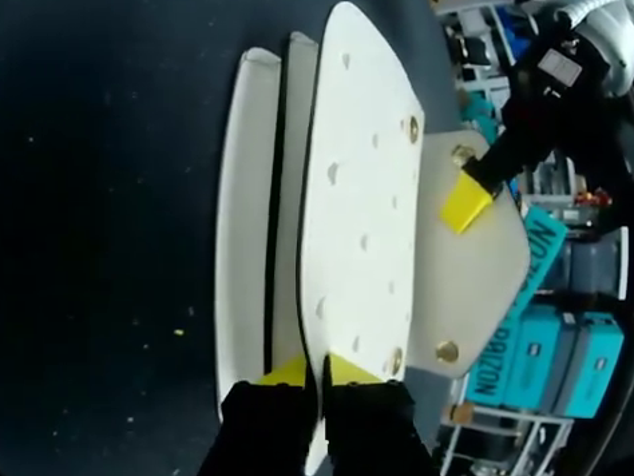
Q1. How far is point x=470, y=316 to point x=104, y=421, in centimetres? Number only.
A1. 21.4

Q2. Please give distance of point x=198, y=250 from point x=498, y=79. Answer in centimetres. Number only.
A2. 305.4

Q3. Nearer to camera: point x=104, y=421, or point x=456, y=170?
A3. point x=104, y=421

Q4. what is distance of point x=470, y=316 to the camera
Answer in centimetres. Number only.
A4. 17.0

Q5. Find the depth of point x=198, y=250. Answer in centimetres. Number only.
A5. 10.8

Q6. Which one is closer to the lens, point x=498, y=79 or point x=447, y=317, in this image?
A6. point x=447, y=317

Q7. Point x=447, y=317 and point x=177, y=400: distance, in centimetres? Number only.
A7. 17.5

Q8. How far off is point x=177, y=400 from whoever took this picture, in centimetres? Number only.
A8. 9.5

